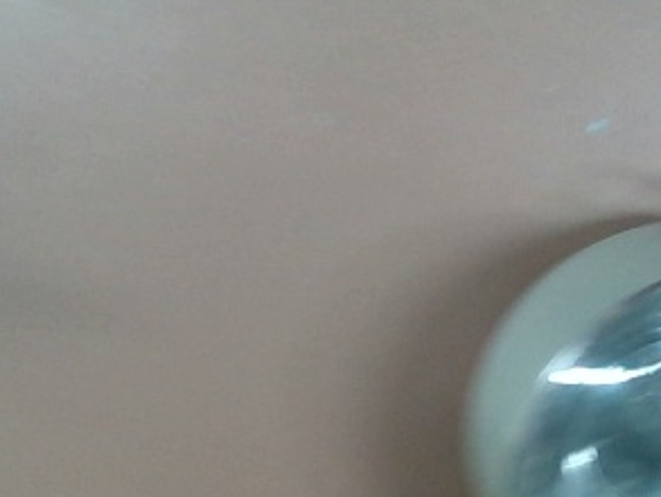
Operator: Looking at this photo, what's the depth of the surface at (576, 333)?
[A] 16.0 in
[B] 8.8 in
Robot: A
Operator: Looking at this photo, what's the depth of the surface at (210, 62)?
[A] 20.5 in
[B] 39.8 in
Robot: A
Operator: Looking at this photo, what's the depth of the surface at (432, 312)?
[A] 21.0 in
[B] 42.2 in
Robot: A
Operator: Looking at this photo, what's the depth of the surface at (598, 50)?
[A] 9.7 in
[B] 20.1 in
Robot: B
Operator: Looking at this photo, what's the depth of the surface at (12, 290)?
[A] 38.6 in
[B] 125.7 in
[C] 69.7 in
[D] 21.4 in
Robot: D
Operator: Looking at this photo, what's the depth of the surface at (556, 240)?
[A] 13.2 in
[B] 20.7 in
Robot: B
